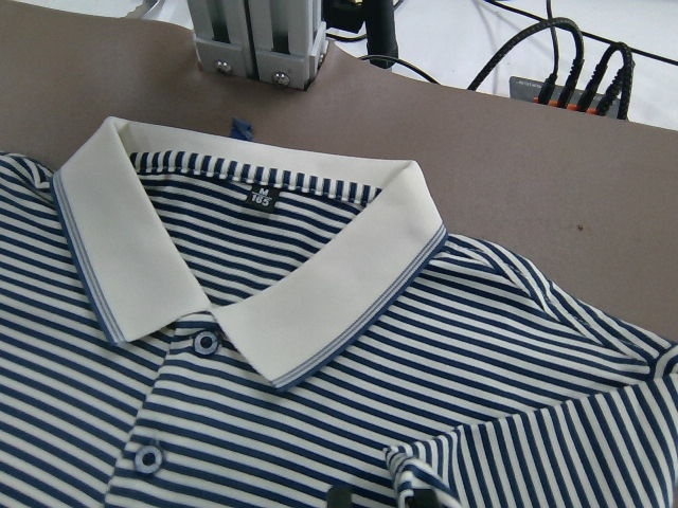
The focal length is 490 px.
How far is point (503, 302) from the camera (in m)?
0.231
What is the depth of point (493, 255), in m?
0.233
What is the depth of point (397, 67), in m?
0.414
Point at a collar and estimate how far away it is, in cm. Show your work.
Pixel: (288, 328)
Edges: (67, 234), (406, 284)
Span in pixels = √((406 - 67)² + (284 - 234)²) = 343 px
Physical span ≈ 16.0 cm
Distance from the camera = focal length · physical span / span in pixels = 490 · 16.0 / 343 = 22.9 cm
